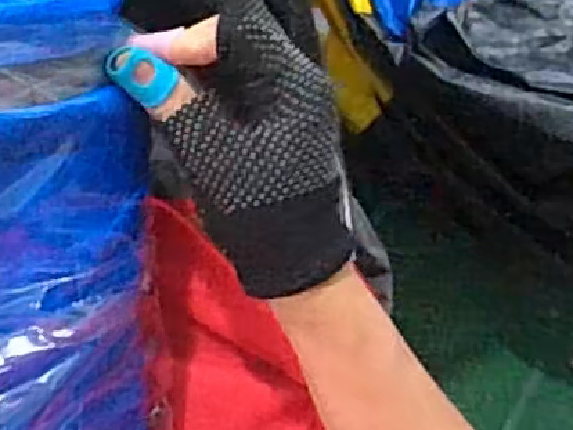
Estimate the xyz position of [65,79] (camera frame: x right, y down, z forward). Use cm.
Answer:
(-8.2, -5.1, 31.9)

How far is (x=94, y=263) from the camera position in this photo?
352 millimetres

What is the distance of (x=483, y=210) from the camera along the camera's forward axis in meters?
0.821

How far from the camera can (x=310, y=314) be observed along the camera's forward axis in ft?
1.204

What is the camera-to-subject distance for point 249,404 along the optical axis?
0.446 meters

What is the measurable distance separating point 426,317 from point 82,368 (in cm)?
57.6

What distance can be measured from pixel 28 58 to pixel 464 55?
0.510 meters

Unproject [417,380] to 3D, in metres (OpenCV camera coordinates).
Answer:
(0.052, 0.068, 0.380)

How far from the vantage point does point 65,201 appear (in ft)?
1.098

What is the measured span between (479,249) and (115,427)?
1.696 feet

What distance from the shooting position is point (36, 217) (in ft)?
1.075

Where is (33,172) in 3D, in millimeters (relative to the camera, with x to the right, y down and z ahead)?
(-95, -16, 321)

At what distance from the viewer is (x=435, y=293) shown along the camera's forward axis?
0.873m

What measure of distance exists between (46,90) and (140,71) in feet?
0.125

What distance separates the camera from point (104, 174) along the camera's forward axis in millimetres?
344

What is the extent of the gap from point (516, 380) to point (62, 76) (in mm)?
728

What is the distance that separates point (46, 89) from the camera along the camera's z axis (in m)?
0.315
